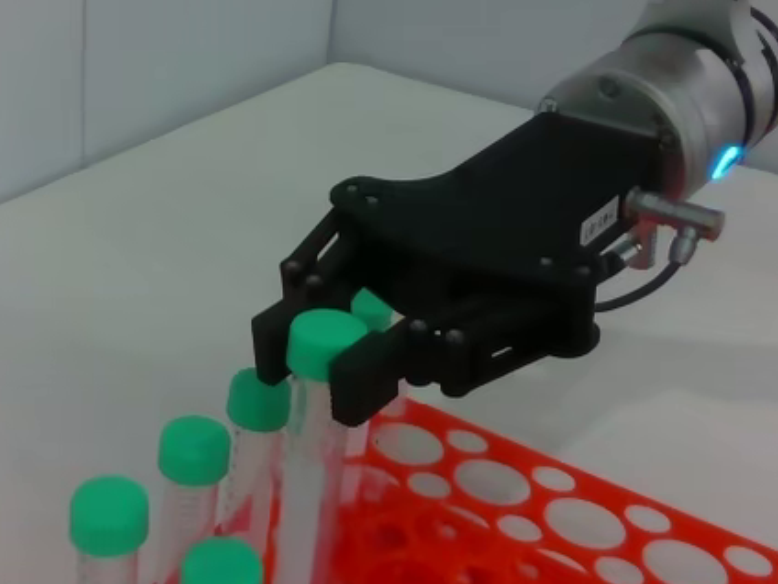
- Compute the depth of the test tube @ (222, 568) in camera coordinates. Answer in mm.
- Around 284 millimeters.
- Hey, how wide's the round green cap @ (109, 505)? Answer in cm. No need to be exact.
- Roughly 2 centimeters.
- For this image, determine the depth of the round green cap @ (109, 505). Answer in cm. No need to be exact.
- Roughly 30 centimeters from the viewpoint.
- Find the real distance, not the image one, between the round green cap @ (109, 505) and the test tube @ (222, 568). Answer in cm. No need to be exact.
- Approximately 4 centimeters.
